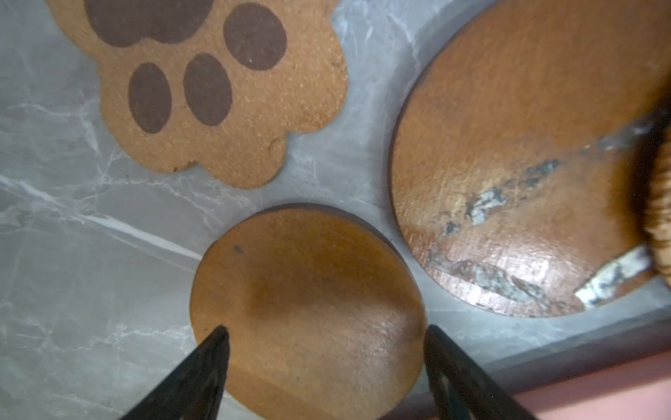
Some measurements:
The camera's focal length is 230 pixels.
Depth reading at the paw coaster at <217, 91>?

9.3 cm

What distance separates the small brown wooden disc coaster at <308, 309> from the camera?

10.5 cm

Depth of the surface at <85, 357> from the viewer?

14.3 cm

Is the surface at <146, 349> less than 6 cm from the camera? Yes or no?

No

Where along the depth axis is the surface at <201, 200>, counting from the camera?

11.2 cm

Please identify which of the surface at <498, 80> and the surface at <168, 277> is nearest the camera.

The surface at <498, 80>

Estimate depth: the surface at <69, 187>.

11.8 cm

